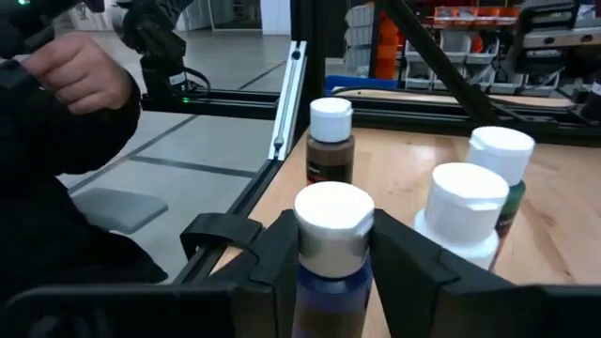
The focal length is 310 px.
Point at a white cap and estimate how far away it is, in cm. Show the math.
Location: (334, 207)
Edges: (334, 181), (334, 277)
Size in pixels = 277 - 181 = 96 px
True size ≈ 3.3 cm
Depth = focal length · true size / size in pixels = 310 · 3.3 / 96 = 10.7 cm
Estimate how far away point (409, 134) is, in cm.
37.9
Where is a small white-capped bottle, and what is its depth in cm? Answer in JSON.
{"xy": [455, 221], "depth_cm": 11.4}
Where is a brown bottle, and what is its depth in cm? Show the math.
Location: (331, 140)
Edges: (307, 141), (354, 141)
Size in pixels = 354 - 307 = 47 px
True size ≈ 3.1 cm
Depth = focal length · true size / size in pixels = 310 · 3.1 / 47 = 20.4 cm
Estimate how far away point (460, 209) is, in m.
0.111
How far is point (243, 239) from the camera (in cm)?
22.2
